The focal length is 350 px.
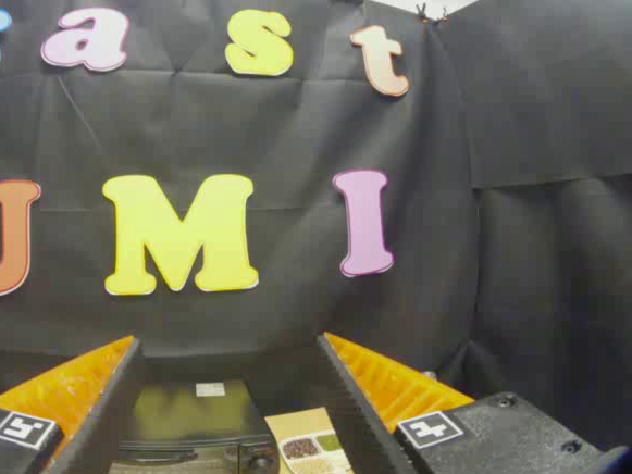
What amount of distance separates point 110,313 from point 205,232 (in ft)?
1.010

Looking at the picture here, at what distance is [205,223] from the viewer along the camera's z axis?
30.17 inches

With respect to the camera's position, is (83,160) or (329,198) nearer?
(83,160)

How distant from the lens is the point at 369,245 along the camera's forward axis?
929 mm

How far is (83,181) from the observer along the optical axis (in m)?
0.637

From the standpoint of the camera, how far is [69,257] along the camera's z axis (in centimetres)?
62.0

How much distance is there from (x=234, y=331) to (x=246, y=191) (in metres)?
0.380

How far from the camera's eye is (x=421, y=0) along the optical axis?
1119 millimetres

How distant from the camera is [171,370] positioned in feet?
2.339

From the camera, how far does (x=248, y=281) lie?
31.59 inches

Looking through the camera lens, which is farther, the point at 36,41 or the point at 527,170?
the point at 527,170

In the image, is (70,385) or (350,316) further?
(350,316)

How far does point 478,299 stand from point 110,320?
1074mm

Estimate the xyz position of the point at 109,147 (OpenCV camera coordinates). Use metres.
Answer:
(-0.457, -0.229, 0.663)

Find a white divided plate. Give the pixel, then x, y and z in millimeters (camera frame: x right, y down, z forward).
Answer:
[313, 453], at (32, 517, 593)

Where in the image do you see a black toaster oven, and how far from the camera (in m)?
[190,444], 0.388 m

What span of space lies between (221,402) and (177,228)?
1.449 feet

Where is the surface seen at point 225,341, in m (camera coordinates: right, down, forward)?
(-0.199, 0.287, 0.772)

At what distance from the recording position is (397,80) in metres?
1.005
